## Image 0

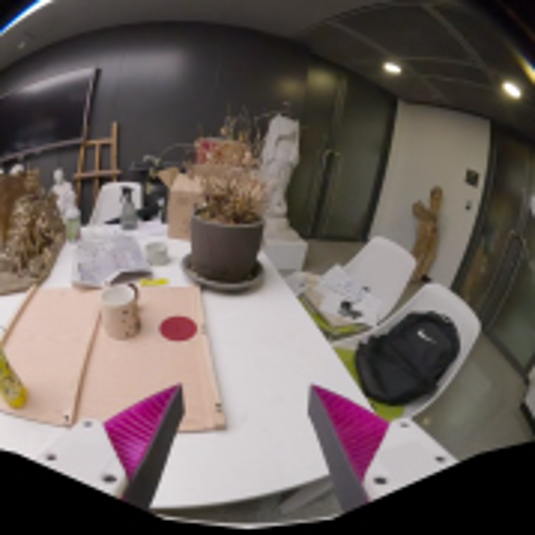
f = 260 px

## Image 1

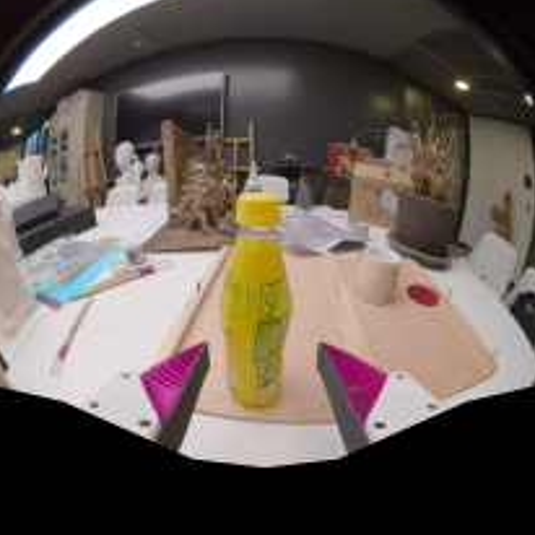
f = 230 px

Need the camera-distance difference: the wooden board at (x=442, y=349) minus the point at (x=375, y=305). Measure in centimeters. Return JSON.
{"result_cm": -12.8}
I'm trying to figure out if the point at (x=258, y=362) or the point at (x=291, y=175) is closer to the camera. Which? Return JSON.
{"result": "point at (x=258, y=362)"}
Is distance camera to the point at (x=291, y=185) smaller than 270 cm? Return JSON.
{"result": true}
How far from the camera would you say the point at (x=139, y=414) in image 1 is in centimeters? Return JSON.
{"result_cm": 6.6}
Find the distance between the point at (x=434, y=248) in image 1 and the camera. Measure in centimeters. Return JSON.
{"result_cm": 57.2}
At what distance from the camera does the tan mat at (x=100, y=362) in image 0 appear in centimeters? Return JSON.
{"result_cm": 43.4}
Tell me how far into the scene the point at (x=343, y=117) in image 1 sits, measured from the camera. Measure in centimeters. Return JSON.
{"result_cm": 213.8}
